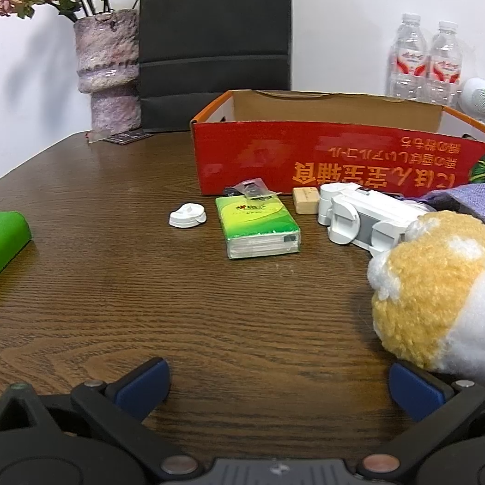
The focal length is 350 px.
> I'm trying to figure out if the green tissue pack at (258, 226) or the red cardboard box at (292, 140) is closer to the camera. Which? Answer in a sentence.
Comparing the green tissue pack at (258, 226) and the red cardboard box at (292, 140), the smaller distance from the camera belongs to the green tissue pack.
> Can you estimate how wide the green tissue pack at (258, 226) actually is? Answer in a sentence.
For the green tissue pack at (258, 226), the width is 5 cm.
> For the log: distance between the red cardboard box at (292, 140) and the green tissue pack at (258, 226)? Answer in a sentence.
Between the red cardboard box at (292, 140) and the green tissue pack at (258, 226), the distance is 9 cm.
